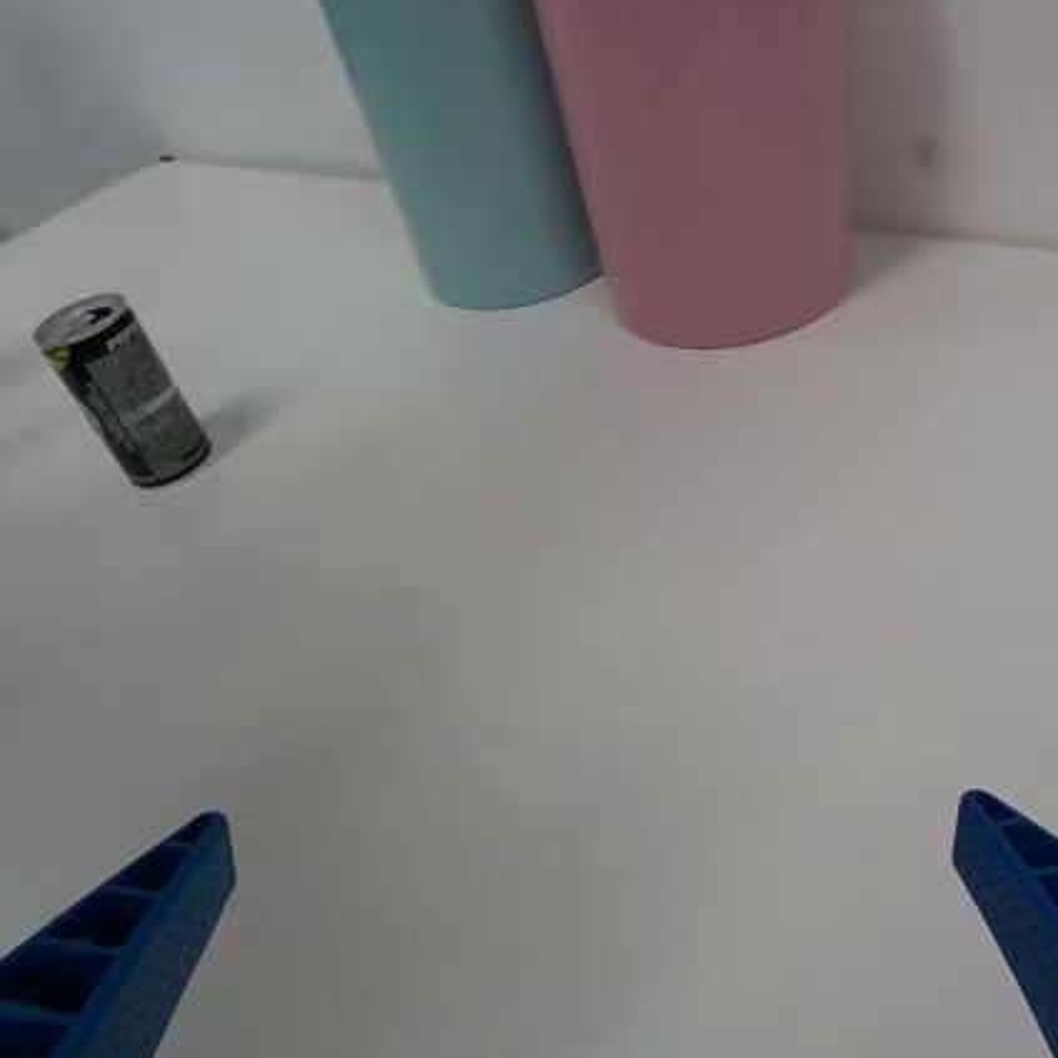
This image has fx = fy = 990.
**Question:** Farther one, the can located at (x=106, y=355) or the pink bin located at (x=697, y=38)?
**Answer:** The farther one is the can.

